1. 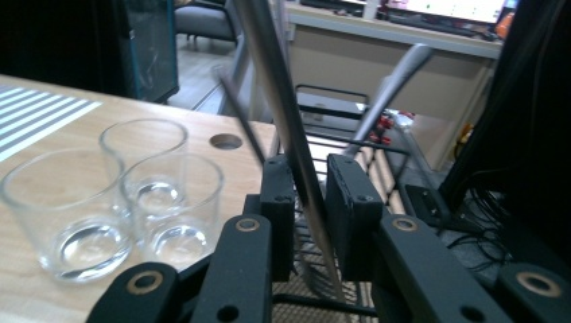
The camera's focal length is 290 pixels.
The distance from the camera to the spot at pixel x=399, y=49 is 1.46 metres.
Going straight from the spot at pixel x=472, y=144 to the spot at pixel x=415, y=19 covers 0.85 metres.
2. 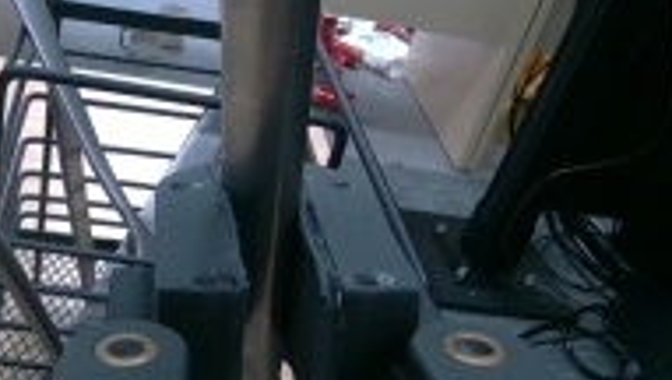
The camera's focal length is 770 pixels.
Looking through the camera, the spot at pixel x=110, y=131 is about 0.42 metres away.
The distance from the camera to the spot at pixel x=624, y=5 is 1.29 metres.
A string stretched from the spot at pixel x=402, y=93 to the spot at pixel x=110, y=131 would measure 1.92 metres.
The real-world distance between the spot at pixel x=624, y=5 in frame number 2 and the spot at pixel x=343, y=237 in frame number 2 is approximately 1.32 metres.
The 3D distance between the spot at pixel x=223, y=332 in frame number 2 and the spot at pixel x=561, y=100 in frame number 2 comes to 1.37 metres.
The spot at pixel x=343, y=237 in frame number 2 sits 0.09 metres from the camera.
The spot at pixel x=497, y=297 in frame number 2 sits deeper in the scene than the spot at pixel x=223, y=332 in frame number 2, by 1.45 metres.
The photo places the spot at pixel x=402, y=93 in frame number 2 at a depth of 2.29 metres.
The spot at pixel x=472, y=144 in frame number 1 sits 1.23 metres from the camera.
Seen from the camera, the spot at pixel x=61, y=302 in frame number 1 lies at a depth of 0.22 metres.
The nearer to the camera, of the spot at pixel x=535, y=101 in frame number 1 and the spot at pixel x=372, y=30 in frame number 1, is the spot at pixel x=535, y=101 in frame number 1.
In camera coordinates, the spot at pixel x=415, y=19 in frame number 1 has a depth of 1.66 metres.
